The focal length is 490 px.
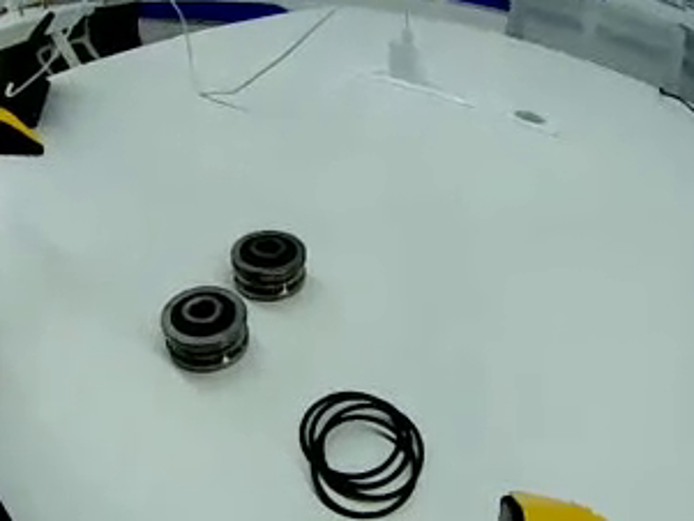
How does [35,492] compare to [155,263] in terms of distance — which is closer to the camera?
[35,492]

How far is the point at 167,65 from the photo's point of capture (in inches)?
26.36

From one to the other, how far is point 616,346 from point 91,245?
1.092 feet

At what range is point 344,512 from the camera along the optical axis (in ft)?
0.542

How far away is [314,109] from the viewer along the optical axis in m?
0.507

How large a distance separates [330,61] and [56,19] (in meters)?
1.759

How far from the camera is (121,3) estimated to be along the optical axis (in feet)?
6.521

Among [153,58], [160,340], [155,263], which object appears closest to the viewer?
[160,340]

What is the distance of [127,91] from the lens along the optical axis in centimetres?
56.6

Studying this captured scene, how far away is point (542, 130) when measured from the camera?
1.677ft

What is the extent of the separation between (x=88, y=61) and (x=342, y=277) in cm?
238.1

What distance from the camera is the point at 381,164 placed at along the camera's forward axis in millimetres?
403

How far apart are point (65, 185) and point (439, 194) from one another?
0.304 metres

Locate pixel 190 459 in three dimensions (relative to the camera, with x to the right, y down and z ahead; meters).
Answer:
(-0.060, 0.081, 0.177)

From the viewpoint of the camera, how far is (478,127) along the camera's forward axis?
495 mm

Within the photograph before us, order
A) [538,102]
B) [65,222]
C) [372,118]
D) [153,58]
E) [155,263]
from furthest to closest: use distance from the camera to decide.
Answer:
[153,58]
[538,102]
[372,118]
[65,222]
[155,263]

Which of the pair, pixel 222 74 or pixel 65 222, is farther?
pixel 222 74

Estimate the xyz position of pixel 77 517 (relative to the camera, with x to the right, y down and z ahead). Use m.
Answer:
(-0.098, 0.100, 0.147)

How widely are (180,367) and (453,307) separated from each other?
14.7cm

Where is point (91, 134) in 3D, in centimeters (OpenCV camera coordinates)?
(-26.0, -13.5, 44.5)

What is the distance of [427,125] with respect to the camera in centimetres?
48.6

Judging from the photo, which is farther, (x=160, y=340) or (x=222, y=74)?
(x=222, y=74)

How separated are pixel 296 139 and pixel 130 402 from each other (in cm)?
30.2
